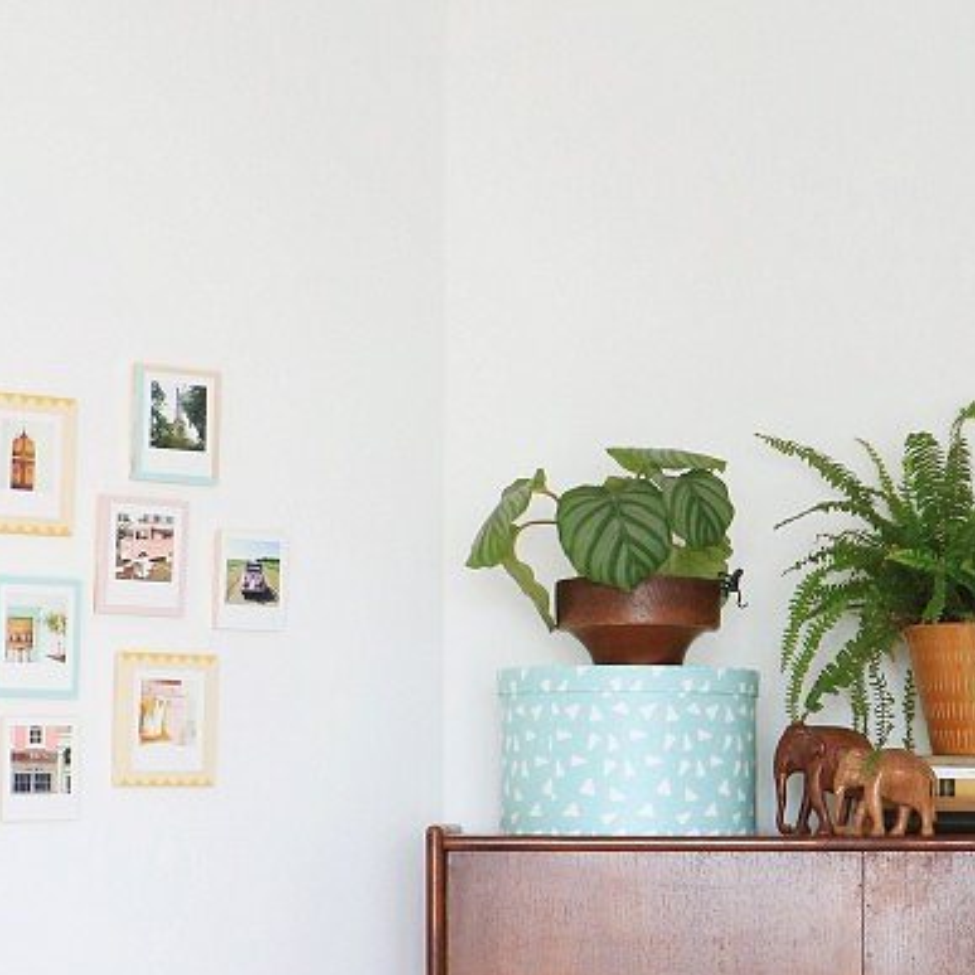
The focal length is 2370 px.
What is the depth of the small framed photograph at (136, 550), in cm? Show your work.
Endpoints: (140, 498), (140, 616)
True size: about 15.4 cm
Apparent size = 616 - 498 = 118 px
Depth = focal length * true size / apparent size = 2370 * 15.4 / 118 = 309.3 cm
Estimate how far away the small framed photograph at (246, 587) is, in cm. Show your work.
Endpoints: (243, 535), (243, 627)
True size: about 12.3 cm
Apparent size = 627 - 535 = 92 px
Depth = focal length * true size / apparent size = 2370 * 12.3 / 92 = 316.9 cm
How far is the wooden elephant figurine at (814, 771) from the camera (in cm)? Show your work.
Endpoints: (806, 721), (806, 836)
True size: about 14.4 cm
Apparent size = 836 - 721 = 115 px
Depth = focal length * true size / apparent size = 2370 * 14.4 / 115 = 296.8 cm
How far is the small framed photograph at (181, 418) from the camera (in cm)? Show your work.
Endpoints: (176, 367), (176, 485)
True size: about 15.4 cm
Apparent size = 485 - 367 = 118 px
Depth = focal length * true size / apparent size = 2370 * 15.4 / 118 = 309.3 cm
